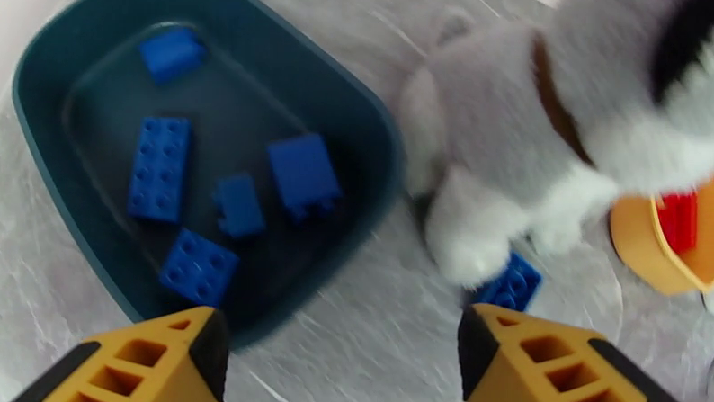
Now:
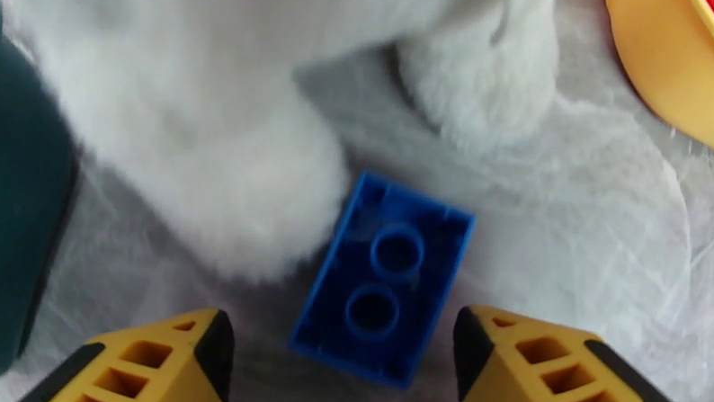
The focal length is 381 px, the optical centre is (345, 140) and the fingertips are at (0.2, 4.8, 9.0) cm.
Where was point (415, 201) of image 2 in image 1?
[527, 266]
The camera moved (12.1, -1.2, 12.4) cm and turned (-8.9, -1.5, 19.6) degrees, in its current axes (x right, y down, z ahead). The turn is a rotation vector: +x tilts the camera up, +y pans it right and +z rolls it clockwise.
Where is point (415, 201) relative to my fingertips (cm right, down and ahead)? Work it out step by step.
In image 1: (527, 266)
Lens distortion: too large to triangulate
Depth by eye ≈ 9.2 cm
Right of the camera = (x − centre x) × depth ÷ focal length = (415 − 345) × 9.2 ÷ 381 = 1.7 cm
Down from the camera = (y − centre y) × depth ÷ focal length = (201 − 140) × 9.2 ÷ 381 = 1.5 cm
Offset = (right, down, depth) − fingertips = (1.7, 1.5, 9.2) − (0.2, 4.8, 9.0) = (1.5, -3.3, 0.2) cm
Between the fingers? no
